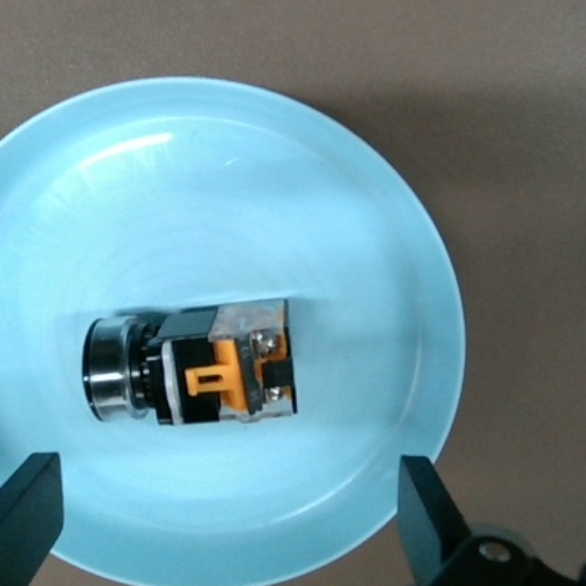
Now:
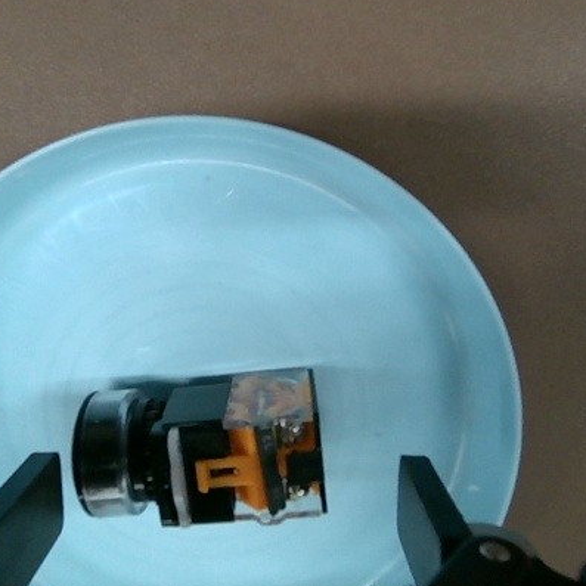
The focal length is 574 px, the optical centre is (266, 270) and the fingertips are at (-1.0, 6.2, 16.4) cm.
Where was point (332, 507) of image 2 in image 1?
[302, 408]
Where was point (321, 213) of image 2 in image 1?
[296, 164]
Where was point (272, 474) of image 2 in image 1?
[250, 380]
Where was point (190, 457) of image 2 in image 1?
[181, 366]
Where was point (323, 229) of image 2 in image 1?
[299, 179]
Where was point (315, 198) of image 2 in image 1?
[291, 151]
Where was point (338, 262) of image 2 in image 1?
[311, 207]
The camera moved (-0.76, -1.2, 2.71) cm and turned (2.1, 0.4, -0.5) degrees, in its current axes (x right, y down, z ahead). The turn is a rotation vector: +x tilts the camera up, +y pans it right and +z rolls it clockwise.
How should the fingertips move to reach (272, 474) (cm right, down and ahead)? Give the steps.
Match in image 1: (250, 380)
Lens distortion: small
With the camera's turn undone = (250, 380) rotated by (-2.1, -0.4, 0.5) degrees = (245, 402)
Shift in y = 402 - 474 = -72 px
Pixels from centre = 402 - 270 = 132 px
Depth = (focal length * move down - pixels from centre * move ahead) / shift = (574 * (-1.2) - 132 * 2.71) / (-72) = (-688.8 - 357.72) / (-72) = -1046.52 / (-72) = 14.5 cm
Right of the camera = (x - centre x) * depth / focal length = (272 - 266) * 14.5 / 574 = 0.2 cm
Down from the camera = (y - centre y) * depth / focal length = (474 - 270) * 14.5 / 574 = 5.2 cm
Offset = (right, down, depth) - fingertips = (0.2, 5.2, 14.5) - (-1.0, 6.2, 16.4) = (1.2, -1.0, -1.9) cm
Would the fingertips close on that exact spot? maybe
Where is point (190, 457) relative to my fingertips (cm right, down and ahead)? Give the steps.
Match in image 1: (181, 366)
Lens distortion: small
With the camera's turn undone = (181, 366) rotated by (-2.1, -0.4, 0.5) degrees = (175, 387)
Shift in y = 387 - 457 = -70 px
Pixels from centre = 387 - 270 = 117 px
Depth = (focal length * move down - pixels from centre * move ahead) / shift = (574 * (-1.2) - 117 * 2.71) / (-70) = (-688.8 - 317.07) / (-70) = -1005.87 / (-70) = 14.4 cm
Right of the camera = (x - centre x) * depth / focal length = (190 - 266) * 14.4 / 574 = -1.9 cm
Down from the camera = (y - centre y) * depth / focal length = (457 - 270) * 14.4 / 574 = 4.7 cm
Offset = (right, down, depth) - fingertips = (-1.9, 4.7, 14.4) - (-1.0, 6.2, 16.4) = (-0.9, -1.5, -2.0) cm
Would the fingertips close on that exact spot? maybe
